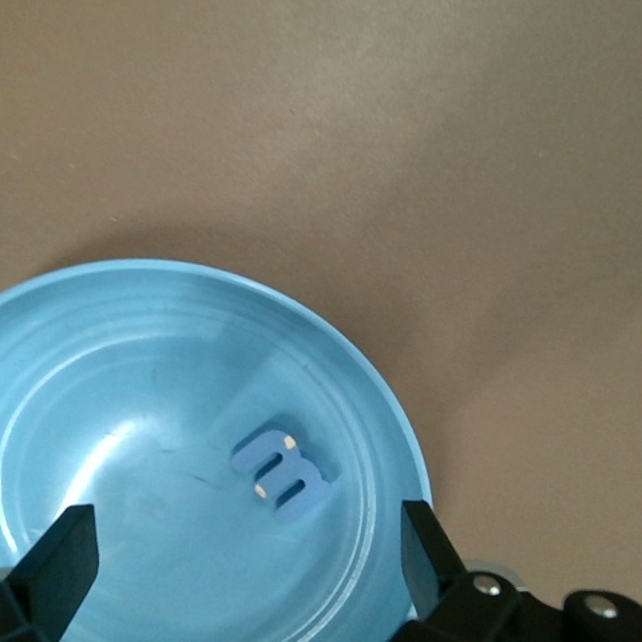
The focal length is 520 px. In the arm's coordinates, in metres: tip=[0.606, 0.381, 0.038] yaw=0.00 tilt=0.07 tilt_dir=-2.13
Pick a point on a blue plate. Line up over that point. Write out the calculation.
Blue plate: pixel (245, 458)
Going straight down, the gripper lands at: (255, 467)
Error right in the picture ~ -0.004 m
Error up in the picture ~ 0.004 m
Picture right, in the arm's axes = (cos(yaw), sin(yaw)) = (cos(0.00), sin(0.00)) = (1.000, 0.000)
Picture up, in the arm's axes = (-sin(yaw), cos(yaw)) = (0.000, 1.000)
Move = error right * picture right + error up * picture up = -0.004 * (1.000, 0.000) + 0.004 * (0.000, 1.000) = (-0.004, 0.004) m
Goal = tip + move = (0.606, 0.381) + (-0.004, 0.004) = (0.602, 0.385) m
Length of the move = sqrt((-0.004)**2 + 0.004**2) = 0.006 m
Lined up before the move (within 0.02 m)? 0.006 < 0.02, so yes
